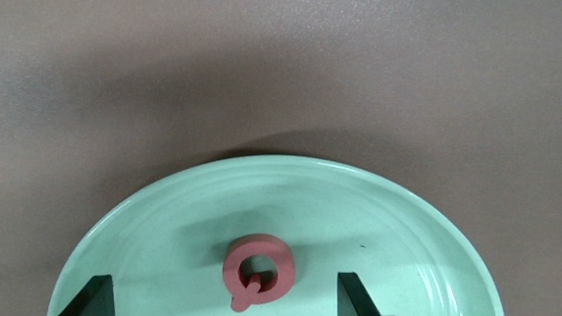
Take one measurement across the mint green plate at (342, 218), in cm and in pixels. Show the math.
Real span ≈ 16.5 cm
Edges: (66, 265), (484, 265)
Span in the image = 484 - 66 = 418 px
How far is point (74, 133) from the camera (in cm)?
16.5
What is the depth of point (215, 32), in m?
0.152
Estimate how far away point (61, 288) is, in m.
0.155
